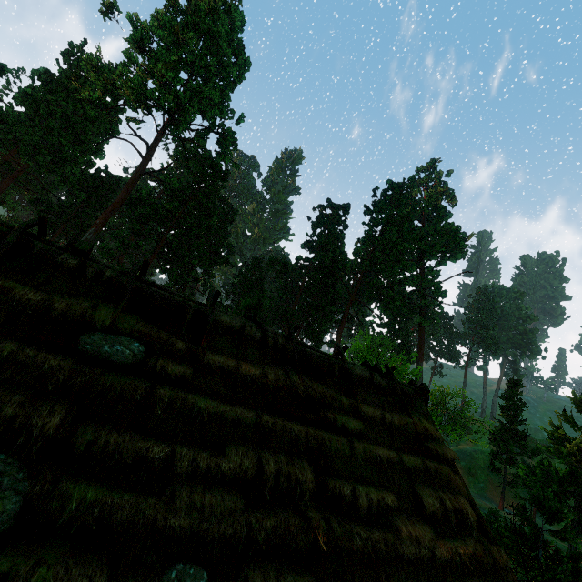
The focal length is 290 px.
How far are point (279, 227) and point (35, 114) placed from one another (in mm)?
51978

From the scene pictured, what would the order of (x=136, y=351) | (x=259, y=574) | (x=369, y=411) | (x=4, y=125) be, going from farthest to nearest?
1. (x=4, y=125)
2. (x=369, y=411)
3. (x=136, y=351)
4. (x=259, y=574)

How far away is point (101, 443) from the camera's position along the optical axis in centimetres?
372

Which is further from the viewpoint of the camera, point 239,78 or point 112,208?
point 239,78

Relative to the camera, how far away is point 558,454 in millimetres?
22062

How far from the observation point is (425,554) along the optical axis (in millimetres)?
5090

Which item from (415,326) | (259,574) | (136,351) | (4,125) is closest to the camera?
(259,574)

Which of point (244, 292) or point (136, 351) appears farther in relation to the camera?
point (244, 292)

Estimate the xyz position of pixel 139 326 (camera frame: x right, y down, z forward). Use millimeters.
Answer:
(-2813, 650, 5406)

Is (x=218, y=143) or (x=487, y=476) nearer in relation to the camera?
(x=218, y=143)

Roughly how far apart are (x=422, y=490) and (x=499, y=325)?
277 ft

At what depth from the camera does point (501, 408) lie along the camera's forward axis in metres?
39.2

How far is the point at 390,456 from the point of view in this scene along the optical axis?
6.33 m

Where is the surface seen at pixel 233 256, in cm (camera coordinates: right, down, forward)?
(-1430, -844, 7206)

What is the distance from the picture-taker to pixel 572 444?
21.4 meters

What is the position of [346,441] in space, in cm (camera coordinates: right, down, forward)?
(114, 308, 596)

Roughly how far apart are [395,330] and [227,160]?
39996mm

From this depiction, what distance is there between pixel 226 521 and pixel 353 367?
5.07 meters

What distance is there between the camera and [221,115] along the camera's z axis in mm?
35000

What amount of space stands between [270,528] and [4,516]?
296 centimetres

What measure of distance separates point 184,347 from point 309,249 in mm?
49867

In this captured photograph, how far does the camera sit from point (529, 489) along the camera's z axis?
34.5 meters

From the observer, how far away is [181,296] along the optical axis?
262 inches
